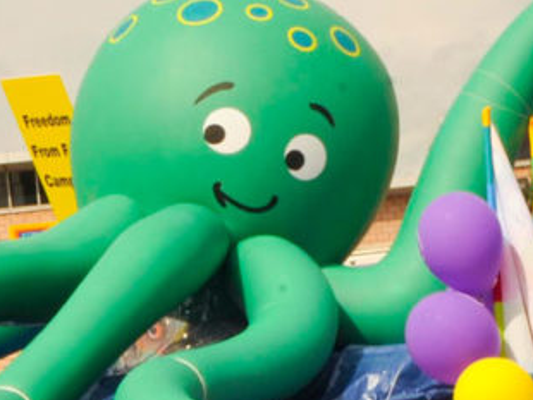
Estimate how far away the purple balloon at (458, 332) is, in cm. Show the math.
Edge pixels: (411, 360), (489, 309)
Actual span ≈ 24.6 cm
Span in the image = √((489 − 411)² + (360 − 309)²) = 93 px
Focal length ≈ 1860 px
Distance from the camera = focal length × actual span ÷ span in the image = 1860 × 24.6 ÷ 93 = 492.0 cm
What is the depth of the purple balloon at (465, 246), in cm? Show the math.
Edge pixels: (461, 191), (461, 293)
Actual span ≈ 27.5 cm
Span in the image = 293 − 191 = 102 px
Distance from the camera = focal length × actual span ÷ span in the image = 1860 × 27.5 ÷ 102 = 501.5 cm
